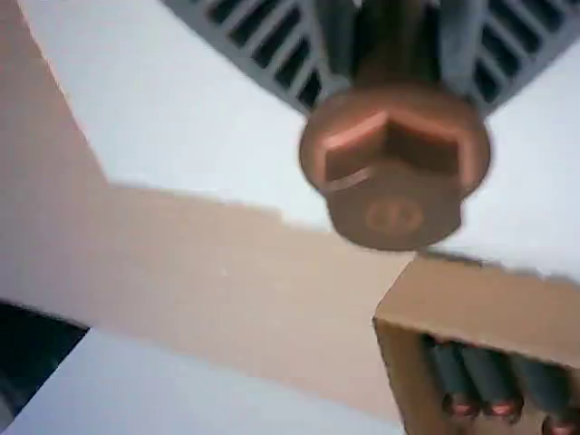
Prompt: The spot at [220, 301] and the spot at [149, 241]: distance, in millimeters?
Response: 74 millimeters.

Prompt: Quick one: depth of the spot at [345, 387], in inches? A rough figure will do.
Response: 13 inches.

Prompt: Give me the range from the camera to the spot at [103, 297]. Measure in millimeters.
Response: 294 millimeters.

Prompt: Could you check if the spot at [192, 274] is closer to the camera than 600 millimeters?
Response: Yes.

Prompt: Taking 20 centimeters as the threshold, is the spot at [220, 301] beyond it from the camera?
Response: Yes.

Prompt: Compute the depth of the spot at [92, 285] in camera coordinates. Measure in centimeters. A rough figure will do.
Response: 29 centimeters.

